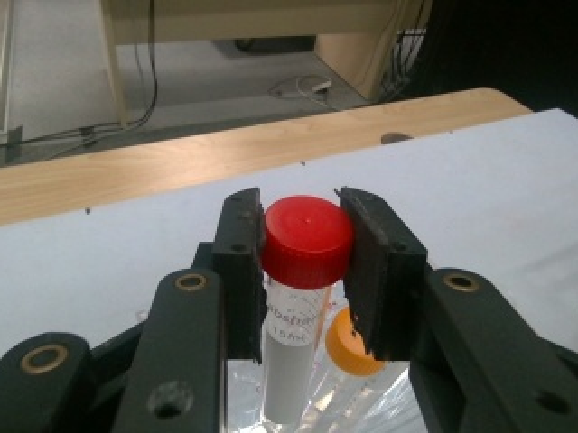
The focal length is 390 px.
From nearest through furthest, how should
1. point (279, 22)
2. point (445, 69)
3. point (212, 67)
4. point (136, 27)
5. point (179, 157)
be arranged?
point (179, 157), point (136, 27), point (445, 69), point (279, 22), point (212, 67)

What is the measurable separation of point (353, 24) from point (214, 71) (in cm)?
73.7

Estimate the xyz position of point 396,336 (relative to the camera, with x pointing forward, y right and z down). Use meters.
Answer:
(0.085, 0.023, 0.025)

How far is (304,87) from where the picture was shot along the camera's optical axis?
1.989m

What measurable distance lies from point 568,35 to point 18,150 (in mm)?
1724

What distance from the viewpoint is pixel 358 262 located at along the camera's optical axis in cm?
9.6

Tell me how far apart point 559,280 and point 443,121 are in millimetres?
269

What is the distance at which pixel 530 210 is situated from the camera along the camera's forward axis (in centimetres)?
38.8

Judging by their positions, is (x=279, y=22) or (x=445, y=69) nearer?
(x=445, y=69)

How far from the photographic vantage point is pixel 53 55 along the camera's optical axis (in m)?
1.930

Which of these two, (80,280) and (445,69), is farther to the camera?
(445,69)

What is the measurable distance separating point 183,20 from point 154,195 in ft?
4.012

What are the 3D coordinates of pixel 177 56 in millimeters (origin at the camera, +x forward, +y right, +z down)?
(2057, -597, -857)

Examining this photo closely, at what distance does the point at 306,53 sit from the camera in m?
2.307

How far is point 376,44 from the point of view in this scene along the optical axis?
70.05 inches

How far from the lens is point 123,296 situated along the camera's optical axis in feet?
0.843

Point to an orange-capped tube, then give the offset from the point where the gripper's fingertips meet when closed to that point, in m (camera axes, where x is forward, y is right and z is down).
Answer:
(345, 347), offset (-0.005, 0.014, 0.033)

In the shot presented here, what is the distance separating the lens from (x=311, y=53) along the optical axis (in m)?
2.318
